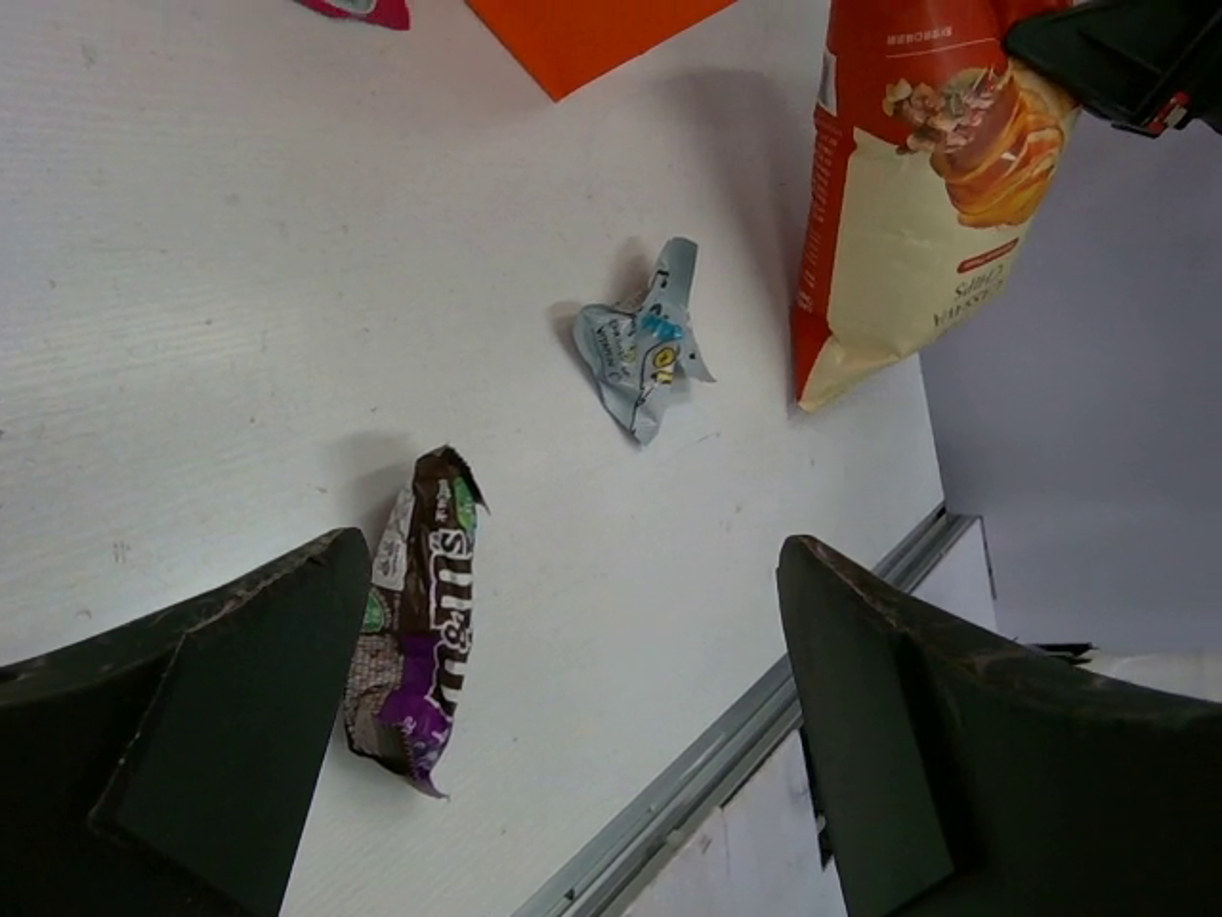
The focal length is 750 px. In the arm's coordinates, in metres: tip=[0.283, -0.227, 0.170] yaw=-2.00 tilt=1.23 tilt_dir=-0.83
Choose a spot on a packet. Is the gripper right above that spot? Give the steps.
Packet: at (940, 142)
Going straight down, the gripper lands at: (250, 565)
Offset right in the image ~ 0.281 m
Offset up in the image ~ 0.224 m
Image right, in the arm's axes = (cos(yaw), sin(yaw)) = (cos(-2.00), sin(-2.00)) = (-0.416, -0.909)
Image up, in the arm's axes = (-sin(yaw), cos(yaw)) = (0.909, -0.416)
Move = offset right * image right + offset up * image up = 0.281 * (-0.416, -0.909) + 0.224 * (0.909, -0.416) = (0.087, -0.349) m
Target = tip + move = (0.283, -0.227) + (0.087, -0.349) = (0.370, -0.576) m
Length of the move = sqrt(0.087**2 + (-0.349)**2) = 0.360 m
Lined up (within 0.02 m)? 0.360 >= 0.02, so no
